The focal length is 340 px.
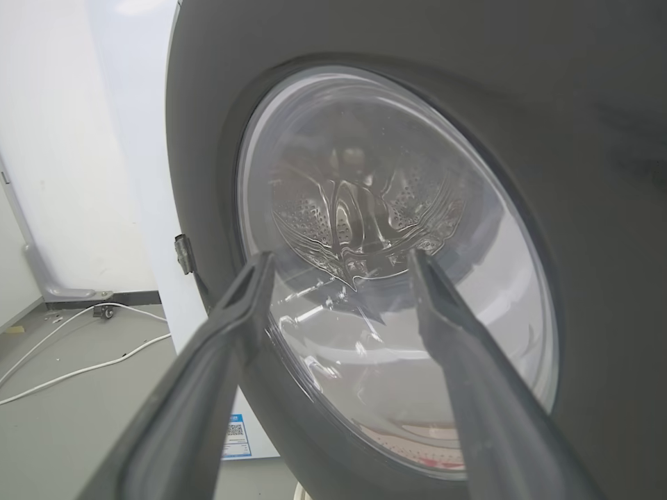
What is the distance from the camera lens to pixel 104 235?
1072 millimetres

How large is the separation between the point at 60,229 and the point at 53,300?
257 millimetres

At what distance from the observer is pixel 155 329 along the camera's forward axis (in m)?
1.064

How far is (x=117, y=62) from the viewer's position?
35.5 cm

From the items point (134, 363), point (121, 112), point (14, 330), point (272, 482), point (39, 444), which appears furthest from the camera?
point (14, 330)

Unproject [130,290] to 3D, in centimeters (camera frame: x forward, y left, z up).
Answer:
(116.4, 68.3, -13.6)

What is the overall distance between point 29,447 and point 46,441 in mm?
33

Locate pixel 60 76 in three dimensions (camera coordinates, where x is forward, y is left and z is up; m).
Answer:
(0.864, 0.709, 0.451)

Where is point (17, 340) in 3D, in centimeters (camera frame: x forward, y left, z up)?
(105.7, 98.0, -28.1)

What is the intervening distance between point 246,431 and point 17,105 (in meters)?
1.039

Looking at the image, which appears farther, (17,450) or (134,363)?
(134,363)

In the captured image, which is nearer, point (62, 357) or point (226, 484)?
point (226, 484)

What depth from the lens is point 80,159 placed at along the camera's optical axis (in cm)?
96.5

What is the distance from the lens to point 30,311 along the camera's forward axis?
1149 millimetres

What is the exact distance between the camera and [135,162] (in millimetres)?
399

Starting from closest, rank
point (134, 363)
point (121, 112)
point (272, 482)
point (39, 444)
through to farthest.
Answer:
point (121, 112) < point (272, 482) < point (39, 444) < point (134, 363)

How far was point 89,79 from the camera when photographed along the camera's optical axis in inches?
34.21

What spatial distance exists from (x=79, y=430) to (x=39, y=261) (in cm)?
63.7

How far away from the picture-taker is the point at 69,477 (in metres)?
0.648

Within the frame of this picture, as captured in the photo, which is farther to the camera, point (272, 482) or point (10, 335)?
point (10, 335)

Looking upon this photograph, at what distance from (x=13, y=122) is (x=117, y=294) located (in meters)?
0.579

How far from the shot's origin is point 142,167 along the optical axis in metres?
0.401

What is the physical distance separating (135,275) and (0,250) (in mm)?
362
